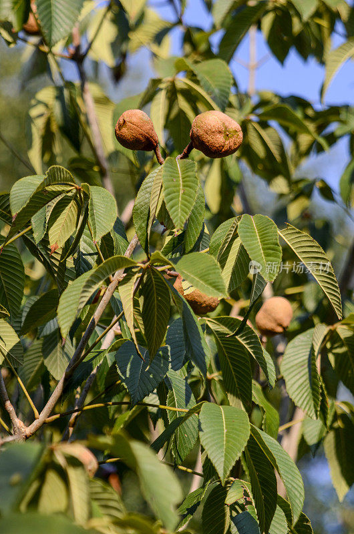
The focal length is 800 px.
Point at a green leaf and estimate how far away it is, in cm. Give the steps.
Pixel: (282, 470)
Edges: (252, 424), (301, 508)
Apparent size = sqrt((301 - 252)**2 + (508 - 424)**2) = 97 px
Real size ~ 8.1 cm
Depth = focal length * real size / apparent size = 800 * 8.1 / 97 = 66.8 cm
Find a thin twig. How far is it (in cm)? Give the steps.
Pixel: (113, 403)
Edges: (45, 419), (186, 408)
Apparent size = sqrt((186 - 45)**2 + (419 - 408)**2) = 141 px
Real size ~ 11.8 cm
Depth = focal length * real size / apparent size = 800 * 11.8 / 141 = 67.0 cm
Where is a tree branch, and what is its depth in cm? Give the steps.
Pixel: (79, 347)
Edges: (27, 437), (137, 239)
Apparent size = sqrt((137 - 27)**2 + (437 - 239)**2) = 227 px
Real size ~ 18.6 cm
Depth = focal length * real size / apparent size = 800 * 18.6 / 227 = 65.6 cm
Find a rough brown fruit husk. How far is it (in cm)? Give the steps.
Pixel: (216, 134)
Edges: (192, 126), (241, 142)
Apparent size = sqrt((241 - 192)**2 + (142 - 126)**2) = 52 px
Real size ~ 4.3 cm
Depth = focal length * real size / apparent size = 800 * 4.3 / 52 = 66.2 cm
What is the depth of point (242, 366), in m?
0.734
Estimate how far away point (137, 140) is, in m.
0.687
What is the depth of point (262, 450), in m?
0.666
